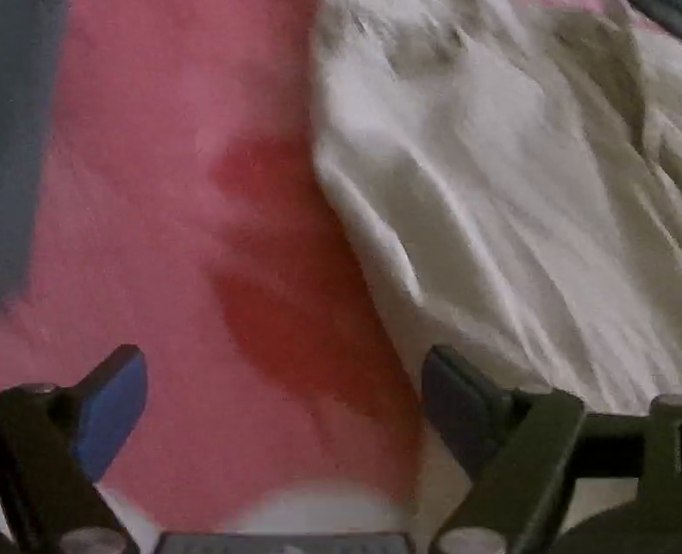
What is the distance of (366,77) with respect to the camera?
1.030 ft

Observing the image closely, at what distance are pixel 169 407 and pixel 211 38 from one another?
0.18 metres

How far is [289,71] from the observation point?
1.018 ft

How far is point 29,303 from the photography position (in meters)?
0.22

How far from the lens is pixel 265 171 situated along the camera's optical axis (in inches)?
11.03

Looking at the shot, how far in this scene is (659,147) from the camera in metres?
0.36

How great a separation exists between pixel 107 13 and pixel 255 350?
0.609ft

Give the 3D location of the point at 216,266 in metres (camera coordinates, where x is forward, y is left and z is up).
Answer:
(0.254, 0.049, 0.004)

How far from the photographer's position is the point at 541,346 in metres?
0.28

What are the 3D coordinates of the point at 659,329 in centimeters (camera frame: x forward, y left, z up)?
(30.5, -16.5, -3.0)

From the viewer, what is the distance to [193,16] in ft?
1.00

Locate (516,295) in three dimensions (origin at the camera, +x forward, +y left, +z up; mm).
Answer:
(287, -80, -10)

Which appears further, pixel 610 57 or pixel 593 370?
pixel 610 57

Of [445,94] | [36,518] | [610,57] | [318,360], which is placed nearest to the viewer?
[36,518]

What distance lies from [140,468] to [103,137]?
140 millimetres

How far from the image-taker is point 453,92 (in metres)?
0.33

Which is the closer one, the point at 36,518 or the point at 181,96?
the point at 36,518

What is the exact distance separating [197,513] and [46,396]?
0.13 m

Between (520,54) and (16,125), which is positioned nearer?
(16,125)

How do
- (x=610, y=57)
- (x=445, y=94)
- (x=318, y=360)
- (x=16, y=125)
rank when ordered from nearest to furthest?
(x=16, y=125)
(x=318, y=360)
(x=445, y=94)
(x=610, y=57)

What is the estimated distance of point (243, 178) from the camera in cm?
27.6

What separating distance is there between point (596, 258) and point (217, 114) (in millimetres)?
204

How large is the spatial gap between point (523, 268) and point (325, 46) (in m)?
0.15
